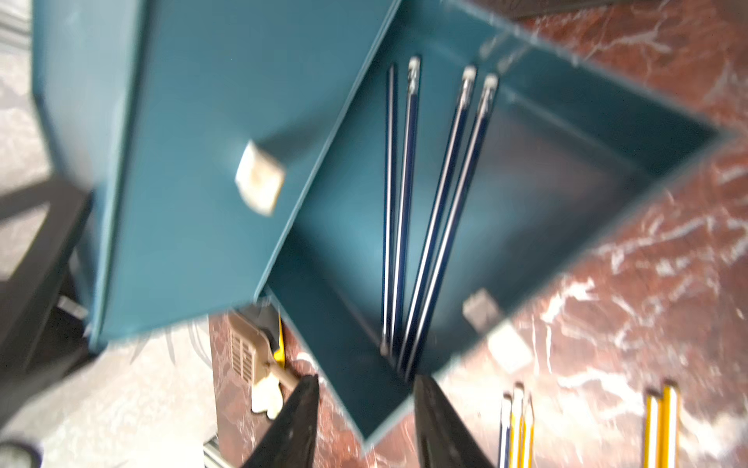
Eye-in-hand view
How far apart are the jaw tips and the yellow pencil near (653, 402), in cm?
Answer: Approximately 21.1cm.
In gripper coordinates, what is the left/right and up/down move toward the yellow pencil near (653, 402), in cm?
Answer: Right: 18.9cm, then down: 8.1cm.
